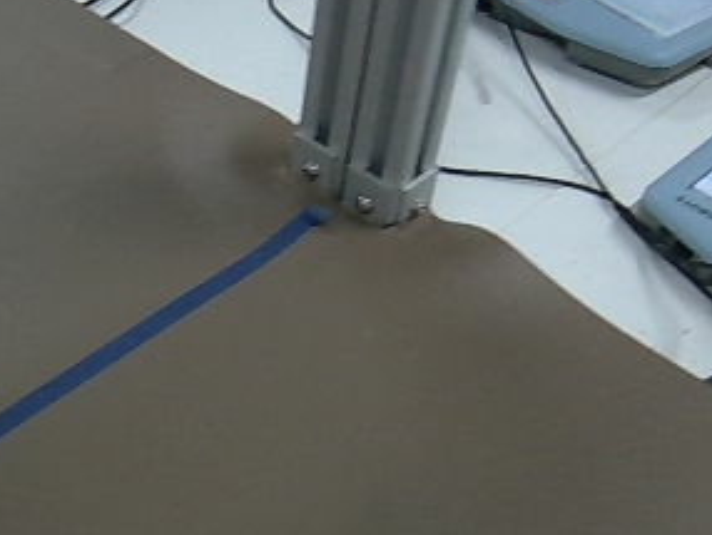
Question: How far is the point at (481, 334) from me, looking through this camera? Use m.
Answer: ~0.512 m

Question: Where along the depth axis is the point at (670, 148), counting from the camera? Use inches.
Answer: ~32.4 in

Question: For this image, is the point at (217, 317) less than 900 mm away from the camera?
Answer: yep

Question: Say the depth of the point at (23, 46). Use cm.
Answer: ~63.3 cm

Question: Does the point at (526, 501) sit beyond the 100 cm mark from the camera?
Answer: nope

